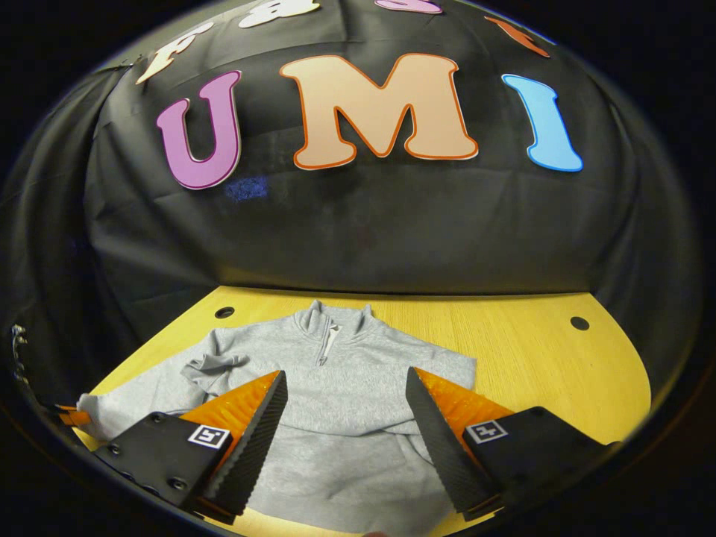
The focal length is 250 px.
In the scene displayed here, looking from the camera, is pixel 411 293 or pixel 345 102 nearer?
pixel 345 102

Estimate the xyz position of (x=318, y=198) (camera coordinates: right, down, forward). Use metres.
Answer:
(-0.080, -0.163, 0.465)

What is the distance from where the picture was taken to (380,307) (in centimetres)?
51.7

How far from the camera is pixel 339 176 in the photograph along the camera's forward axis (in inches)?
17.22

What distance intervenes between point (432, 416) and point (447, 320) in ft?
1.269

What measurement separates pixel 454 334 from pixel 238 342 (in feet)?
1.364

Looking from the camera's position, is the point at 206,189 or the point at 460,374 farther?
the point at 206,189

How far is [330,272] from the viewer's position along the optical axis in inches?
21.56

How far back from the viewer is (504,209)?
1.359 feet

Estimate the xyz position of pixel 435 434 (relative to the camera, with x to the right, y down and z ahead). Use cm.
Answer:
(3.8, 8.8, 8.3)

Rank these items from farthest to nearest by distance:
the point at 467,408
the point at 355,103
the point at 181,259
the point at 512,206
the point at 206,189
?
the point at 181,259, the point at 206,189, the point at 512,206, the point at 355,103, the point at 467,408

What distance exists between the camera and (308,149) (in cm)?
40.7

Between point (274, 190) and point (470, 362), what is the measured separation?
51.7cm

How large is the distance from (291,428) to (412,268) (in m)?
0.411

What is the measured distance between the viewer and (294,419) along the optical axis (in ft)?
0.749

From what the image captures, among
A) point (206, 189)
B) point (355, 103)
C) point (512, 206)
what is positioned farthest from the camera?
point (206, 189)

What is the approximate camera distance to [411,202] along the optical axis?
1.462 feet

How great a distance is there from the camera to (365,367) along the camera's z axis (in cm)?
32.5

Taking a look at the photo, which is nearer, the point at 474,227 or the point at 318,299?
the point at 474,227

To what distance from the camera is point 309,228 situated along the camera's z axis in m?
0.502

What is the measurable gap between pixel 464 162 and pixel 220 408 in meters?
0.518

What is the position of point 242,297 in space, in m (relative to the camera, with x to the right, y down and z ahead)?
(-0.316, 0.088, 0.597)

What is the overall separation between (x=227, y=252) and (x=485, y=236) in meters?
0.611
